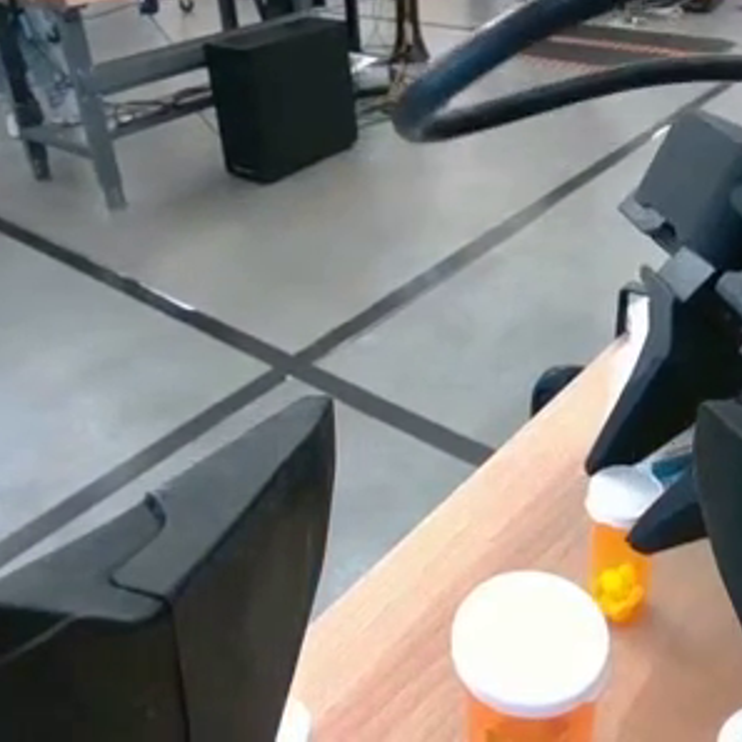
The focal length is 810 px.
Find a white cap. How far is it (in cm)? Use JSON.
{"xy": [528, 625], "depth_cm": 23.4}
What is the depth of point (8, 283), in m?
2.69
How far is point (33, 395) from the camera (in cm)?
213.0
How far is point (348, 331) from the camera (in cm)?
237.5
